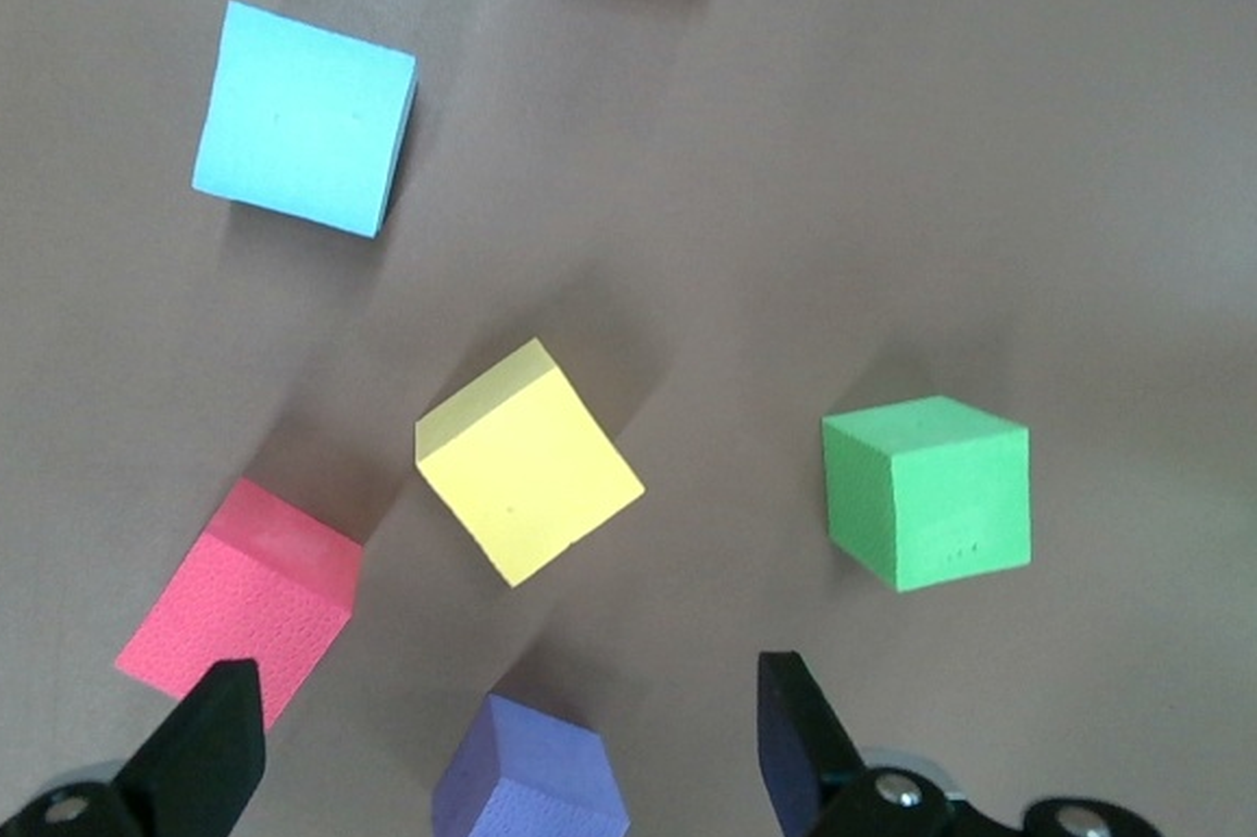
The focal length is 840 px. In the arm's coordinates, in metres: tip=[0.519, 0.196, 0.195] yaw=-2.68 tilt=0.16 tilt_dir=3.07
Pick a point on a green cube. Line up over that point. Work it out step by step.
Green cube: at (925, 475)
Where the gripper would land: (477, 454)
Offset right in the picture ~ 0.177 m
Offset up in the picture ~ -0.020 m
Picture right, in the arm's axes = (cos(yaw), sin(yaw)) = (cos(-2.68), sin(-2.68)) = (-0.895, -0.445)
Picture up, in the arm's axes = (-sin(yaw), cos(yaw)) = (0.445, -0.895)
Move = offset right * picture right + offset up * picture up = 0.177 * (-0.895, -0.445) + (-0.020) * (0.445, -0.895) = (-0.167, -0.061) m
Target = tip + move = (0.519, 0.196) + (-0.167, -0.061) = (0.352, 0.135) m
Length of the move = sqrt((-0.167)**2 + (-0.061)**2) = 0.178 m
Already lined up (within 0.02 m)? 0.178 >= 0.02, so no
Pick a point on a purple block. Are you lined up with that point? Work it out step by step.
Purple block: at (529, 805)
Where the gripper would land: (477, 454)
Offset right in the picture ~ 0.016 m
Offset up in the picture ~ -0.146 m
Picture right, in the arm's axes = (cos(yaw), sin(yaw)) = (cos(-2.68), sin(-2.68)) = (-0.895, -0.445)
Picture up, in the arm's axes = (-sin(yaw), cos(yaw)) = (0.445, -0.895)
Move = offset right * picture right + offset up * picture up = 0.016 * (-0.895, -0.445) + (-0.146) * (0.445, -0.895) = (-0.079, 0.124) m
Target = tip + move = (0.519, 0.196) + (-0.079, 0.124) = (0.440, 0.320) m
Length of the move = sqrt((-0.079)**2 + 0.124**2) = 0.147 m
Lined up (within 0.02 m)? 0.147 >= 0.02, so no
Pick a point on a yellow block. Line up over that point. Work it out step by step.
Yellow block: at (514, 453)
Where the gripper would land: (477, 454)
Offset right in the picture ~ 0.013 m
Offset up in the picture ~ -0.001 m
Picture right, in the arm's axes = (cos(yaw), sin(yaw)) = (cos(-2.68), sin(-2.68)) = (-0.895, -0.445)
Picture up, in the arm's axes = (-sin(yaw), cos(yaw)) = (0.445, -0.895)
Move = offset right * picture right + offset up * picture up = 0.013 * (-0.895, -0.445) + (-0.001) * (0.445, -0.895) = (-0.012, -0.005) m
Target = tip + move = (0.519, 0.196) + (-0.012, -0.005) = (0.507, 0.191) m
Length of the move = sqrt((-0.012)**2 + (-0.005)**2) = 0.013 m
Already lined up (within 0.02 m)? 0.013 < 0.02, so yes
